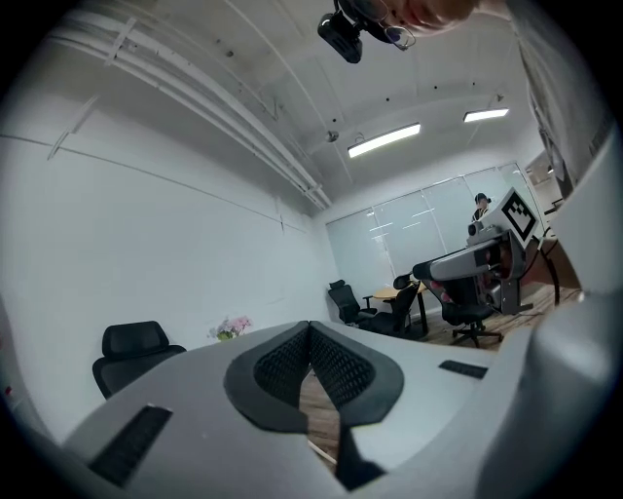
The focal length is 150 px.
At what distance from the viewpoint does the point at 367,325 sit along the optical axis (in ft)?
5.541

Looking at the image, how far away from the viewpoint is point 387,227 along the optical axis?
2736 millimetres

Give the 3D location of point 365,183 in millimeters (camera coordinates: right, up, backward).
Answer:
(1266, 1492, -3032)

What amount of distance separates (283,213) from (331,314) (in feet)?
7.036

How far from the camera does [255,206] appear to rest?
1.711m

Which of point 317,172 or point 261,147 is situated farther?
point 317,172

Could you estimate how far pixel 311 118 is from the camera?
6.680ft

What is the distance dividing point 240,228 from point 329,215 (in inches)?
90.67

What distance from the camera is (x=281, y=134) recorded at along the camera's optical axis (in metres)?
2.009

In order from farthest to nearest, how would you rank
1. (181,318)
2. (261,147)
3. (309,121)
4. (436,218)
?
1. (436,218)
2. (309,121)
3. (261,147)
4. (181,318)

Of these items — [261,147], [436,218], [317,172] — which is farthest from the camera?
[317,172]

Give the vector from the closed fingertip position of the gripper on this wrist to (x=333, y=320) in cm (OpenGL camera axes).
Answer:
(48.2, -139.1, -270.1)

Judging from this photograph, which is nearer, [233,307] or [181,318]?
[181,318]

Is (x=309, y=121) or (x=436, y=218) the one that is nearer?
(x=309, y=121)

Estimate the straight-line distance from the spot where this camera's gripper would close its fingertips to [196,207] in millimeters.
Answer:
1327

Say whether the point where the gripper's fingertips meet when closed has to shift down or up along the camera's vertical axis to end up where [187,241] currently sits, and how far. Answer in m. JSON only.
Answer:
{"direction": "up", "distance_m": 0.114}

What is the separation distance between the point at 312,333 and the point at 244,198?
1.774m

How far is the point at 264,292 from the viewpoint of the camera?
1432 mm

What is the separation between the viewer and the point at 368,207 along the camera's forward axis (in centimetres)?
295.1

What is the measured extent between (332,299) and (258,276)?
75.65 inches

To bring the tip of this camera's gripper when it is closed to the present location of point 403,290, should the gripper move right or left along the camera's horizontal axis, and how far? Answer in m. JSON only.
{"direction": "right", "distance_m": 0.908}

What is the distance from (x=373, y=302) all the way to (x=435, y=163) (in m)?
3.291

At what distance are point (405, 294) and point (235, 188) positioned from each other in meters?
2.109

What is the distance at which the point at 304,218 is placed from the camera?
10.015 feet

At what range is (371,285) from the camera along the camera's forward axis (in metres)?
2.739

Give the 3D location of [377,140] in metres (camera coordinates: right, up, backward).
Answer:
(1.002, 1.612, -1.764)

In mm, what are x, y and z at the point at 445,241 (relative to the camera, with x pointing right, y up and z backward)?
(2589, 161, -2204)
